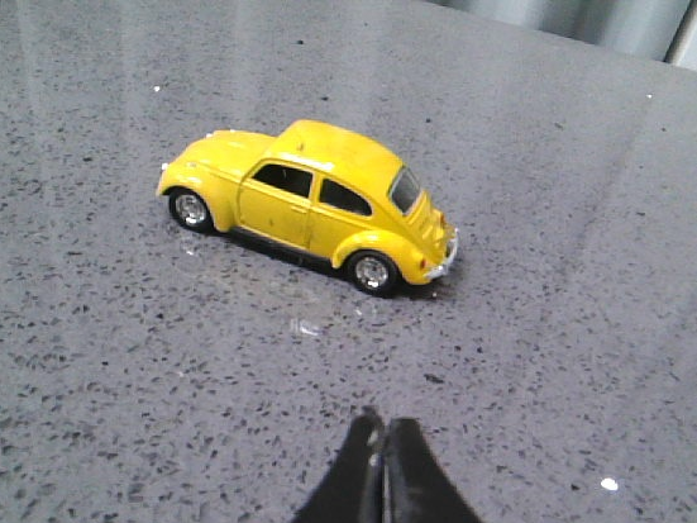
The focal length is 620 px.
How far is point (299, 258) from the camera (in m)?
0.223
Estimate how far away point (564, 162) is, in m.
0.348
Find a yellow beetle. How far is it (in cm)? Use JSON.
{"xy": [319, 189], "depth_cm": 20.5}
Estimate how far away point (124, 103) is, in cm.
29.5
